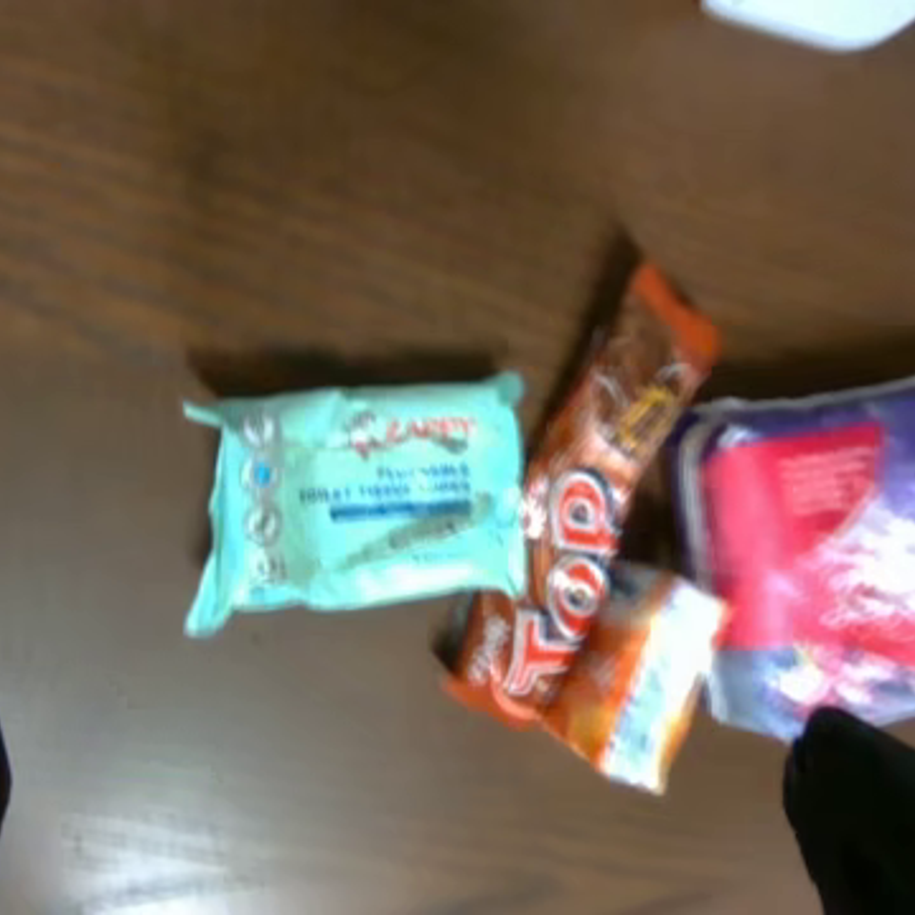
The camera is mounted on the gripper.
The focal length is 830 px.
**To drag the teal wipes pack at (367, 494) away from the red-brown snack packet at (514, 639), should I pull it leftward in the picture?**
yes

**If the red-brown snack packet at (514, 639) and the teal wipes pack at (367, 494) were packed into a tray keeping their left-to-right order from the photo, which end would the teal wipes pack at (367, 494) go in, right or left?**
left

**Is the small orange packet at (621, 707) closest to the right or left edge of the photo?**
right

